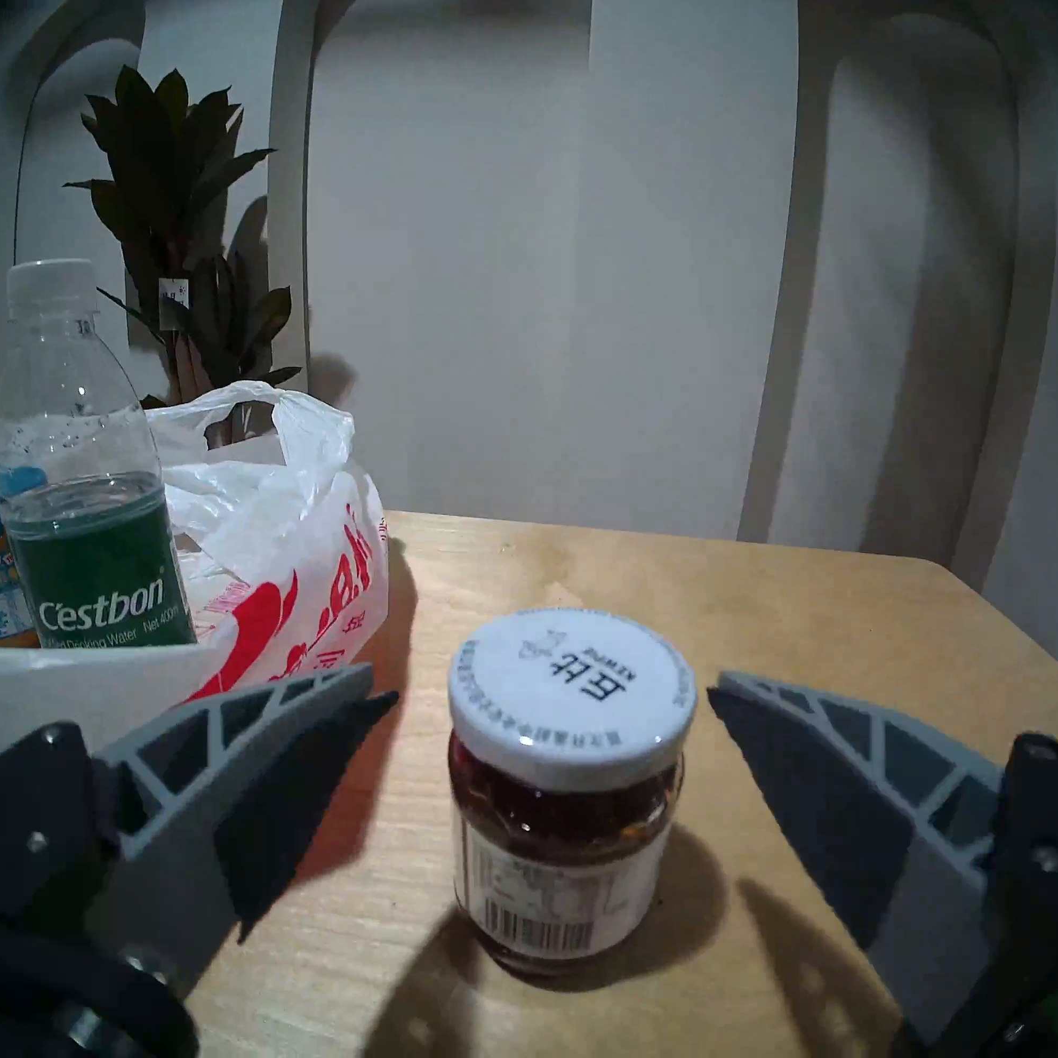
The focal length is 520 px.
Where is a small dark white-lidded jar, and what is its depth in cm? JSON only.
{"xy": [574, 703], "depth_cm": 10.5}
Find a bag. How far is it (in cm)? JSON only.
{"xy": [318, 600], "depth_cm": 18.2}
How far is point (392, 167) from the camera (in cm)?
132.9
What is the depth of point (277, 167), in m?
1.205
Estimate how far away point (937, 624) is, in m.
0.322
